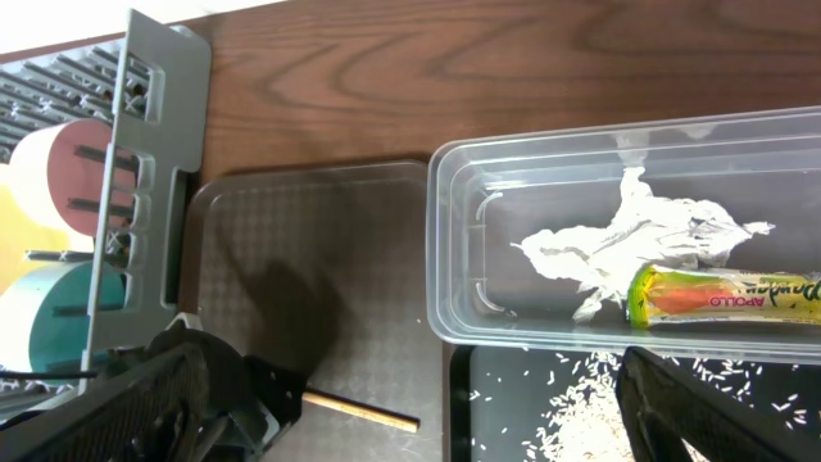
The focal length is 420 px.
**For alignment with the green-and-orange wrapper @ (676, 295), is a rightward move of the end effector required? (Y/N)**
Y.

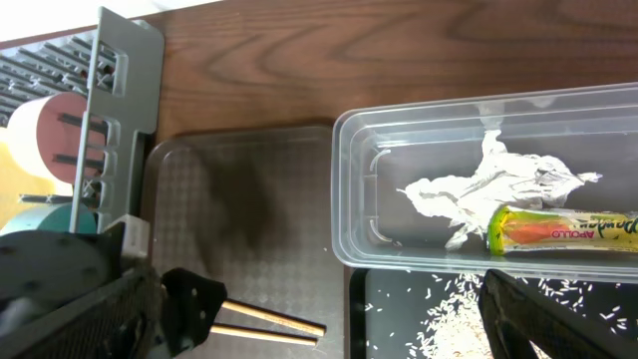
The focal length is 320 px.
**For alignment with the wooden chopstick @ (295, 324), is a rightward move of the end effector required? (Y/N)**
N.

